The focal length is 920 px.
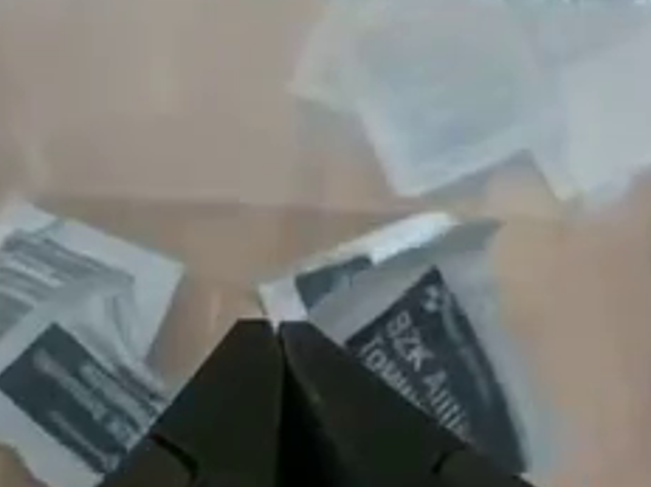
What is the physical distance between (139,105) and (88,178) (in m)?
0.023

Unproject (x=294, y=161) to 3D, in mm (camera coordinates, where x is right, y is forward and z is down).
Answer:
(-9, 242, -22)

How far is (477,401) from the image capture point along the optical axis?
224 mm

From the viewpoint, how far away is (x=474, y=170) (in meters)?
0.248

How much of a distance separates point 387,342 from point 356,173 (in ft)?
0.159

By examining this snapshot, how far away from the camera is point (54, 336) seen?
20.3 cm

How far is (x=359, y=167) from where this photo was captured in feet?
0.799

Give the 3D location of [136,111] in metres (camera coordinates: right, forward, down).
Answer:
(-0.048, 0.225, -0.033)

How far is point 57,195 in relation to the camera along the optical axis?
22.4 centimetres

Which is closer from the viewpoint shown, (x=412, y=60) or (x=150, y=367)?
(x=150, y=367)

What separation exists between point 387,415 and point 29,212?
16.0 centimetres

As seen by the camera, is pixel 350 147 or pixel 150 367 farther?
pixel 350 147

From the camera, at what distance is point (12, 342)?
0.202 m

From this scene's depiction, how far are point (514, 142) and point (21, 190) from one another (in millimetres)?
130

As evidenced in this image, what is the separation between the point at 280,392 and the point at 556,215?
175mm

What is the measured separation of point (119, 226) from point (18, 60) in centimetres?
5.1

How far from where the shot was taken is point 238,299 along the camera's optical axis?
22.2 centimetres

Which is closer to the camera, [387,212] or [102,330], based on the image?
[102,330]

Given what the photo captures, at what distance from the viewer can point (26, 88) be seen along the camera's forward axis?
0.201 m

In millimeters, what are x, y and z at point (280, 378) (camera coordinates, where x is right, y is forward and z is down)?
(-5, 90, 13)

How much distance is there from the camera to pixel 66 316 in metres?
0.205
